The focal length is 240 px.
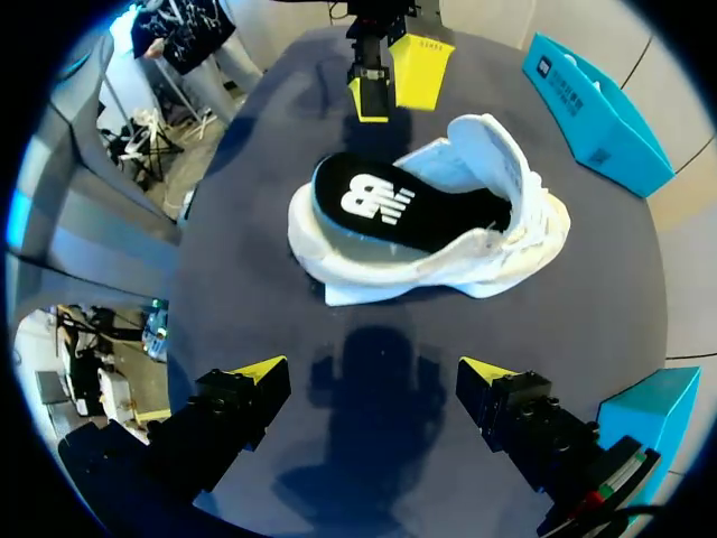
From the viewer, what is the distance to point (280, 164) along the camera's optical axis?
0.281 meters

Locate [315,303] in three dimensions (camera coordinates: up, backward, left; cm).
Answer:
(-2.9, -23.8, 6.1)

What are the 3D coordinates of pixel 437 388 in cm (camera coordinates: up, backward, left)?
(-11.4, -21.4, -6.4)

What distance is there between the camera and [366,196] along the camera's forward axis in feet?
0.492

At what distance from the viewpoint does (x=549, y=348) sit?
21.4cm

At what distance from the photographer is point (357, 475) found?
0.194m

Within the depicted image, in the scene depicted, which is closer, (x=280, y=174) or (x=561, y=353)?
(x=561, y=353)

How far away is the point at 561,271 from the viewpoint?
0.761 feet

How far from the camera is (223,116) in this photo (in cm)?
99.9

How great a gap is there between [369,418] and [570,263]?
313mm

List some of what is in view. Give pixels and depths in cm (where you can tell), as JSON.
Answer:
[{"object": "collar", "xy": [480, 151], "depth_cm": 12.8}, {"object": "shoe", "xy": [493, 258]}]

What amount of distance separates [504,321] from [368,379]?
0.157 metres

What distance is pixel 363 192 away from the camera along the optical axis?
0.486ft

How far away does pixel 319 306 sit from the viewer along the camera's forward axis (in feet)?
0.779

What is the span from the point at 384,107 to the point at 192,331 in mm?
328

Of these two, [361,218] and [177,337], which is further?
[177,337]

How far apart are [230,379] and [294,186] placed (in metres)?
0.257
